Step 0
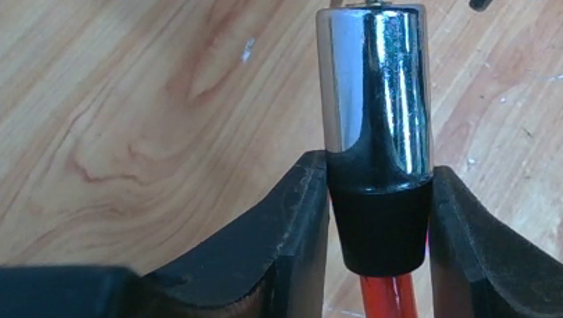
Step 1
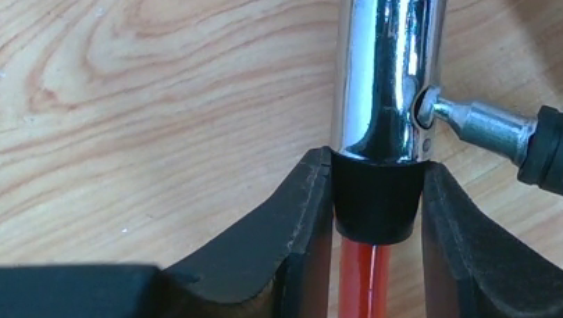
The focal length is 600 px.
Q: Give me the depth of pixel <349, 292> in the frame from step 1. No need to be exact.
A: Approximately 15 centimeters
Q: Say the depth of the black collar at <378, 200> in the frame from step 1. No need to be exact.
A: Approximately 14 centimeters
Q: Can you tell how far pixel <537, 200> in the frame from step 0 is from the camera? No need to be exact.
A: Approximately 24 centimeters
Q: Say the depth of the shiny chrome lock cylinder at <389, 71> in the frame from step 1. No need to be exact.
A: Approximately 13 centimeters
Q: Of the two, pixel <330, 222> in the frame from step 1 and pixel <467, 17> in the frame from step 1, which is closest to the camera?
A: Pixel <330, 222> in the frame from step 1
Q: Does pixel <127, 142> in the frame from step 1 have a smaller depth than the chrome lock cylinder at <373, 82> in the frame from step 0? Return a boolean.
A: False
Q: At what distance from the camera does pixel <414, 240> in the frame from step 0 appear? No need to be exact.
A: Approximately 13 centimeters
